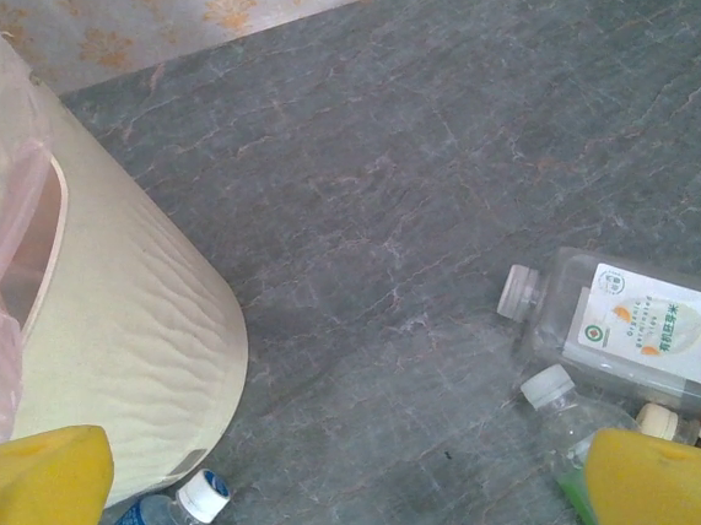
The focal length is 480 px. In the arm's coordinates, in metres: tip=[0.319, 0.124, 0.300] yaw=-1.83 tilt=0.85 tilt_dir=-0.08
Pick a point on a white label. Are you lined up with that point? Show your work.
White label: at (659, 325)
Going straight down, the gripper lands at: (424, 457)
Offset right in the image ≈ 0.159 m
Offset up in the image ≈ 0.078 m
Image right, in the arm's axes = (cos(yaw), sin(yaw)) = (cos(-1.83), sin(-1.83)) = (-0.256, -0.967)
Image up, in the arm's axes = (-sin(yaw), cos(yaw)) = (0.967, -0.256)
Move = offset right × image right + offset up × image up = 0.159 × (-0.256, -0.967) + 0.078 × (0.967, -0.256) = (0.035, -0.174) m
New position = tip + move = (0.319, 0.124) + (0.035, -0.174) = (0.354, -0.050) m
Length of the move = √(0.035² + (-0.174)²) = 0.177 m
Lined up (within 0.02 m)? 0.177 ≥ 0.02, so no
